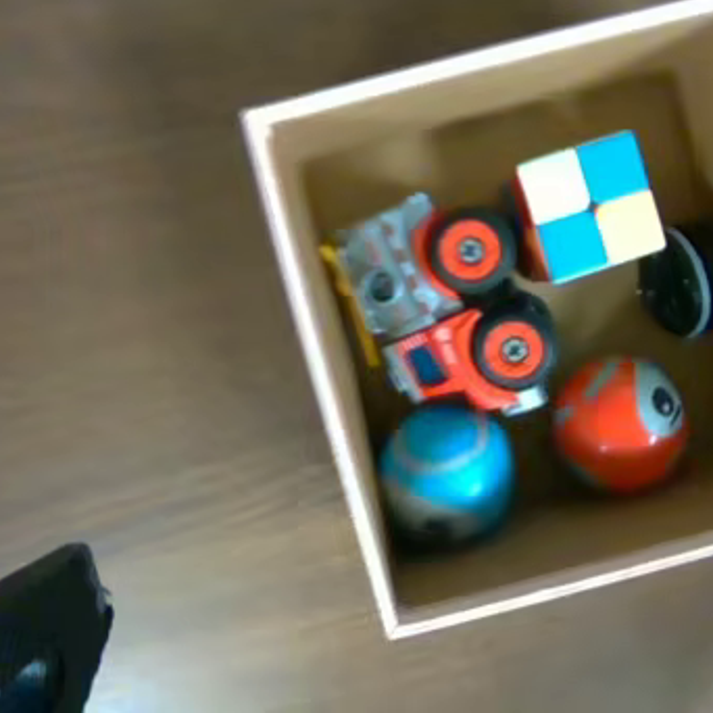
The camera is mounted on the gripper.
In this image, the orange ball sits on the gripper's right.
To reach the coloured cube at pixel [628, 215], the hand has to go right.
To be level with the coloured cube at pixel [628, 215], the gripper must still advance 20.0 cm.
